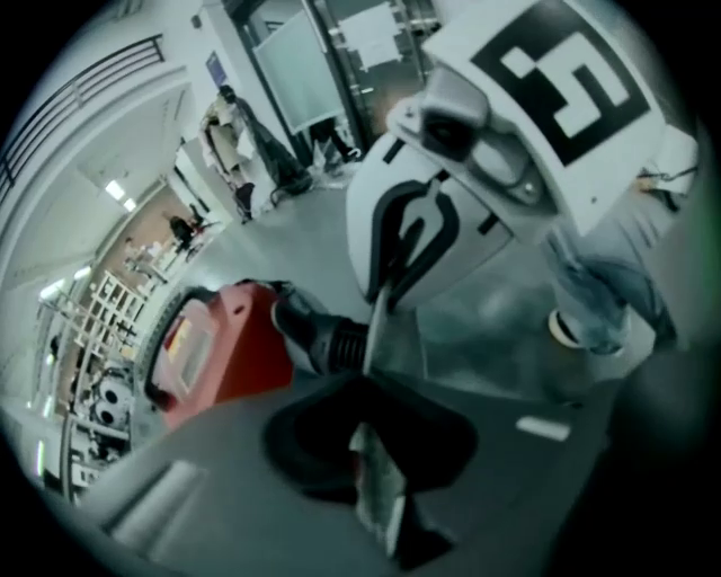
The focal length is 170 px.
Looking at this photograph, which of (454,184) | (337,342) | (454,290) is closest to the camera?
(454,184)

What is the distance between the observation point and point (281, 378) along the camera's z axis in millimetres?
134

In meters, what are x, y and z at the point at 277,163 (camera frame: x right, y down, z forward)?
(-0.943, -1.387, 1.532)

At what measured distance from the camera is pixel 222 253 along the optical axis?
1577 millimetres

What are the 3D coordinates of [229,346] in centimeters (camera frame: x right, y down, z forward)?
(-10.7, 4.7, 11.3)

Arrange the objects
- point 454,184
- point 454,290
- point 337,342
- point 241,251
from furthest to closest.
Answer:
point 241,251 → point 454,290 → point 337,342 → point 454,184

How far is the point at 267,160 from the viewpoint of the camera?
1.450 m

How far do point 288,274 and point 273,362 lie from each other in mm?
854

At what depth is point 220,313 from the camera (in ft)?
0.465

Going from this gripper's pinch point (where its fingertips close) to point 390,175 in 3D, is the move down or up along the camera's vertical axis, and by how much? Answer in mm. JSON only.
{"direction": "up", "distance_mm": 136}

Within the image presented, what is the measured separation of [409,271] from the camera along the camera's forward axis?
0.423 ft

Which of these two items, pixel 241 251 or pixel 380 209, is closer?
pixel 380 209

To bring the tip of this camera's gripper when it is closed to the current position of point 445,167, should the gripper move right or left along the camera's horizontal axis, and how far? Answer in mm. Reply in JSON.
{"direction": "right", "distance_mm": 51}

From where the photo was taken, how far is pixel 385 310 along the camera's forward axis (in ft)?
0.451

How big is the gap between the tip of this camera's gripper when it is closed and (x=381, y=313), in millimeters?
41

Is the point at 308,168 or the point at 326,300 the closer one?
the point at 326,300

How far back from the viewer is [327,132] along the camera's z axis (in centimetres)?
175.5

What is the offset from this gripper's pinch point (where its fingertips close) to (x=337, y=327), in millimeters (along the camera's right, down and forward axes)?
(-30, -19, 37)

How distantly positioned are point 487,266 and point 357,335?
68.0 centimetres

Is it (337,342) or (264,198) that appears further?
(264,198)

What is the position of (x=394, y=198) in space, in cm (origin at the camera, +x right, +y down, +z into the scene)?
(2.4, -6.7, 11.7)

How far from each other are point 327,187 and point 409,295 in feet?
5.971

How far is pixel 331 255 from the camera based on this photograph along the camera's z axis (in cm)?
88.4

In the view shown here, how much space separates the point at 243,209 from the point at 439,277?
240.8cm

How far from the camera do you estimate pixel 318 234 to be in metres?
1.052

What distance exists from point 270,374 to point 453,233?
0.185 meters

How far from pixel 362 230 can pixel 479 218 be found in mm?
87
